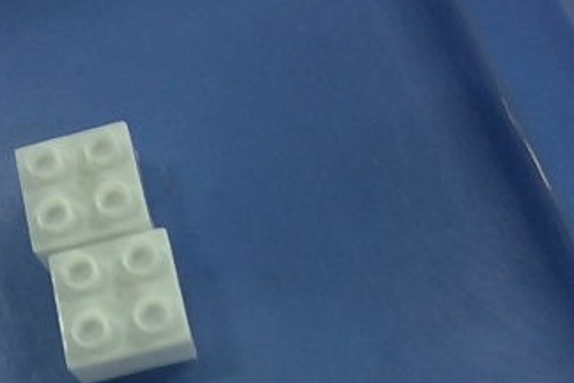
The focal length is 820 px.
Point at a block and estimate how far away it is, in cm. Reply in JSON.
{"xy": [121, 309], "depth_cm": 20.9}
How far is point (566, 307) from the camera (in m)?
0.218
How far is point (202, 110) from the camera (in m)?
0.249
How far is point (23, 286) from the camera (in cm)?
23.6
